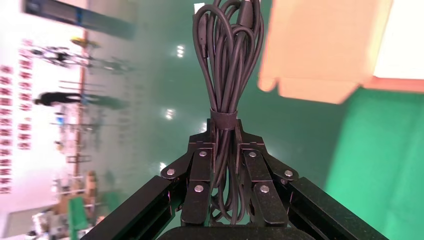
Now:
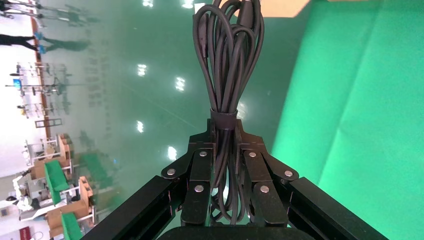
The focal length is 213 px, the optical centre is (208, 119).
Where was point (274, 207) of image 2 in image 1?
on the gripper
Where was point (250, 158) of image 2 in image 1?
on the gripper
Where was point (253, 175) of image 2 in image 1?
on the gripper
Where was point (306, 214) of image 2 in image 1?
on the gripper
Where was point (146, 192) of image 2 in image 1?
on the gripper
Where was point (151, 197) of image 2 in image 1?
on the gripper
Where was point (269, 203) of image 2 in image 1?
on the gripper
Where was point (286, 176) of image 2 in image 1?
on the gripper
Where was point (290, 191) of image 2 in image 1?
on the gripper
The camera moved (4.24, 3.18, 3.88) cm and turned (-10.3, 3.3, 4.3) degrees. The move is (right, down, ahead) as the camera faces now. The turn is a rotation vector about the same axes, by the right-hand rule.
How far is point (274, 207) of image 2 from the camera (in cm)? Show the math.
In image 1: it moves with the camera, so can't triangulate
Estimated depth ≈ 8.4 cm
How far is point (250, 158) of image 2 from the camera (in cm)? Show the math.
In image 1: it moves with the camera, so can't triangulate
Estimated depth ≈ 11.7 cm
